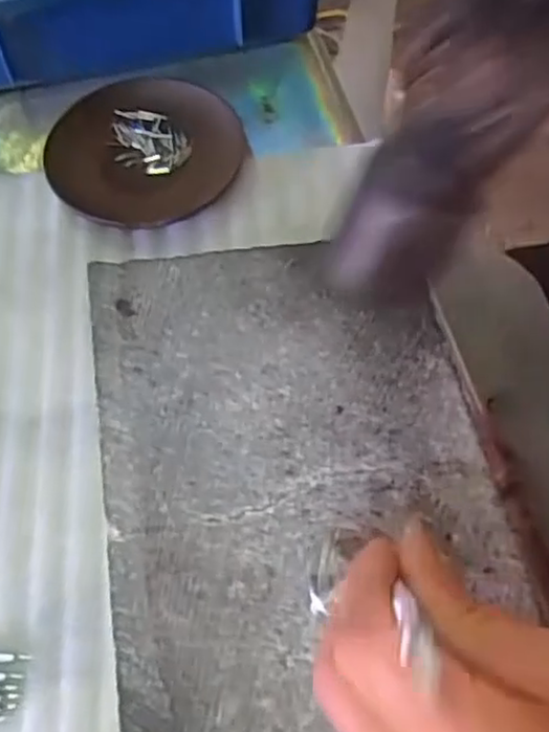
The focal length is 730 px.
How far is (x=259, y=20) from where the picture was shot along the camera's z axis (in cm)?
45.2

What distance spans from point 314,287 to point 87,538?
15.3 centimetres

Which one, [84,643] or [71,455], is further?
[71,455]

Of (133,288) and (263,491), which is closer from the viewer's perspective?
(263,491)

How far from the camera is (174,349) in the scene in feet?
1.034

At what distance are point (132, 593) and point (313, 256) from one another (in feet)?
0.548

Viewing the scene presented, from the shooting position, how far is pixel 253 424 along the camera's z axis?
30.2 centimetres

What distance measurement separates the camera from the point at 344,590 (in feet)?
0.654

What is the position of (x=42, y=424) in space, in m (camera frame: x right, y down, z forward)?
(-0.115, 0.029, 0.357)

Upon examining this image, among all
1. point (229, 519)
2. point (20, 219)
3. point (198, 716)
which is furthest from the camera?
point (20, 219)

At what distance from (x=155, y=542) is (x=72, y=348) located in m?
0.136

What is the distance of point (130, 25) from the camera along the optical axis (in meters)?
0.432

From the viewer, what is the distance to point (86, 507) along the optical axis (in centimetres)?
33.8

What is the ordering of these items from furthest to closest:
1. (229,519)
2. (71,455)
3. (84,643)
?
(71,455) > (84,643) > (229,519)

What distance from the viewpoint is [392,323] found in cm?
32.5

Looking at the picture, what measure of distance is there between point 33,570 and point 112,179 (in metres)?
0.226

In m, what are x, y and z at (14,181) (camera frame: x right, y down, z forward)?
(-0.155, -0.109, 0.420)

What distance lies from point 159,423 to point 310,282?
0.095 metres

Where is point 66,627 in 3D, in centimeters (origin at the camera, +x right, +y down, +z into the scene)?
(-8.9, 11.2, 31.6)

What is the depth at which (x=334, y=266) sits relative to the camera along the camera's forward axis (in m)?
0.338

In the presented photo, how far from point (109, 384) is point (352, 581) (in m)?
0.149

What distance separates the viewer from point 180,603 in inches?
10.64

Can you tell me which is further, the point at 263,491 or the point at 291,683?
the point at 263,491
